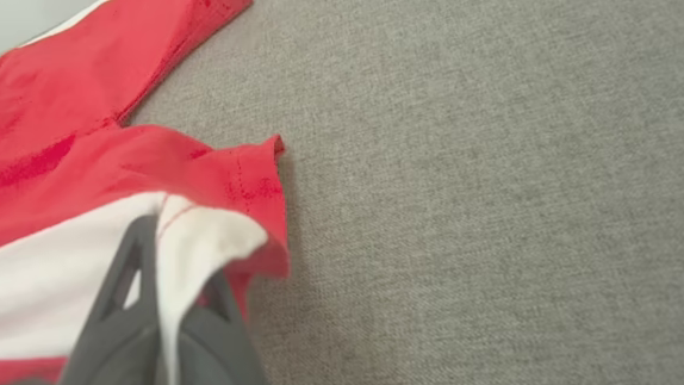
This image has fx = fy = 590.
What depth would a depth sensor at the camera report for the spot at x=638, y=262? Around 163 mm.
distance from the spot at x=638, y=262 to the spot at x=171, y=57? The distance is about 223 mm.
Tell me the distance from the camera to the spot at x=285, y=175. I'd estimate 216 mm.
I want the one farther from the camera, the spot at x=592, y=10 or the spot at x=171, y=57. I think the spot at x=171, y=57.
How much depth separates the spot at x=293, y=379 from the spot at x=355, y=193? It's 34 mm farther away.
